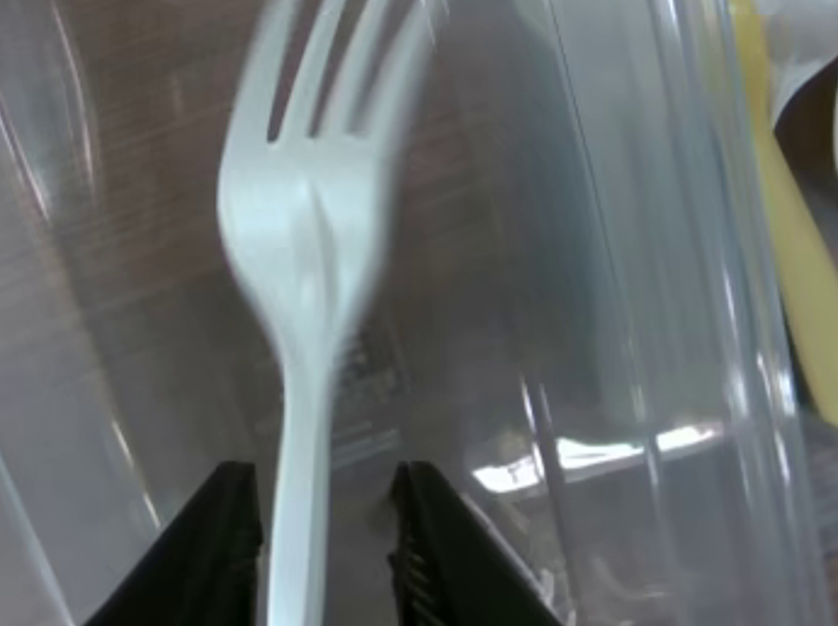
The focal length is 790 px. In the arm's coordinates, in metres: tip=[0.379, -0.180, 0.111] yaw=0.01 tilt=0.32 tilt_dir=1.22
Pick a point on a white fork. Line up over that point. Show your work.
White fork: at (309, 180)
Going straight down, the gripper lands at: (278, 273)
Gap right in the picture ≈ 0.008 m
Gap up in the picture ≈ 0.026 m
Picture right, in the arm's axes = (cos(yaw), sin(yaw)) = (cos(0.01), sin(0.01)) = (1.000, 0.010)
Picture up, in the arm's axes = (-sin(yaw), cos(yaw)) = (-0.010, 1.000)
Move = gap right · picture right + gap up · picture up = 0.008 · (1.000, 0.010) + 0.026 · (-0.010, 1.000) = (0.008, 0.026) m
Goal = tip + move = (0.379, -0.180) + (0.008, 0.026) = (0.387, -0.154) m
Distance to move = √(0.008² + 0.026²) = 0.027 m
Lined up already (within 0.02 m)? 0.027 ≥ 0.02, so no
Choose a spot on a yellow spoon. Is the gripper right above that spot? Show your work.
Yellow spoon: at (836, 360)
Going straight down, the gripper lands at: (278, 273)
Gap right in the picture ≈ 0.164 m
Gap up in the picture ≈ -0.028 m
Picture right, in the arm's axes = (cos(yaw), sin(yaw)) = (cos(0.01), sin(0.01)) = (1.000, 0.010)
Picture up, in the arm's axes = (-sin(yaw), cos(yaw)) = (-0.010, 1.000)
Move = gap right · picture right + gap up · picture up = 0.164 · (1.000, 0.010) + (-0.028) · (-0.010, 1.000) = (0.164, -0.026) m
Goal = tip + move = (0.379, -0.180) + (0.164, -0.026) = (0.543, -0.206) m
Distance to move = √(0.164² + (-0.026)²) = 0.166 m
Lined up (within 0.02 m)? 0.166 ≥ 0.02, so no
